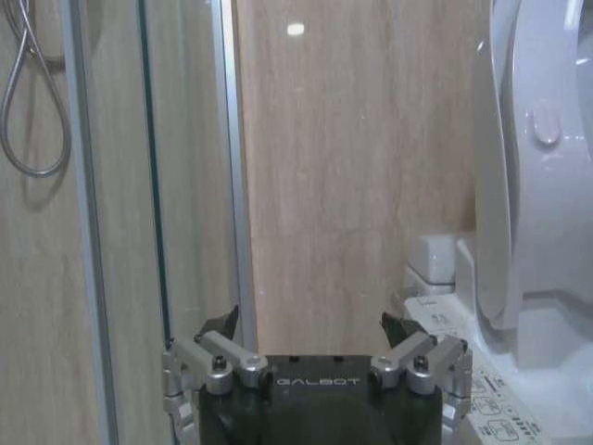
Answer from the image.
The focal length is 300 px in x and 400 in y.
From where the picture was taken, pixel (x=87, y=65) is about 26 centimetres away.
The distance between the lens and pixel (x=265, y=33) is 73 centimetres.
Out of pixel (x=420, y=60) and pixel (x=511, y=153), the one further from the camera is pixel (x=420, y=60).
